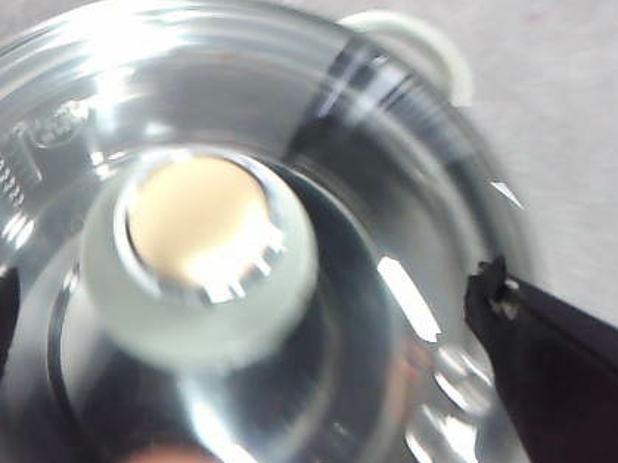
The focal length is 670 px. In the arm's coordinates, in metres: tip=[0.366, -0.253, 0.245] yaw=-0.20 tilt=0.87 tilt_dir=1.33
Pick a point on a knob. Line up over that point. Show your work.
Knob: at (198, 263)
Spot straight below the gripper: (237, 368)
Error right in the picture ≈ -0.012 m
Error up in the picture ≈ 0.022 m
Picture right, in the arm's axes = (cos(yaw), sin(yaw)) = (cos(-0.20), sin(-0.20)) = (0.980, -0.199)
Picture up, in the arm's axes = (-sin(yaw), cos(yaw)) = (0.199, 0.980)
Move = error right * picture right + error up * picture up = -0.012 * (0.980, -0.199) + 0.022 * (0.199, 0.980) = (-0.007, 0.024) m
Target = tip + move = (0.366, -0.253) + (-0.007, 0.024) = (0.359, -0.229) m
Length of the move = sqrt((-0.007)^2 + 0.024^2) = 0.025 m
Lined up already (within 0.02 m)? 0.025 >= 0.02, so no
